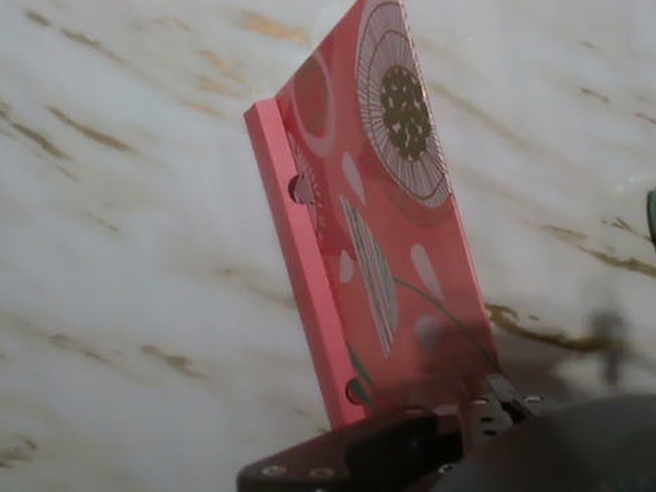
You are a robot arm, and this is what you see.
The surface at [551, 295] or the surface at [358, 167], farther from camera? the surface at [551, 295]
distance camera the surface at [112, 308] around 490 mm
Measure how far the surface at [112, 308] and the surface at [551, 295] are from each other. around 337 mm
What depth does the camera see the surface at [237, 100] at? around 474 mm
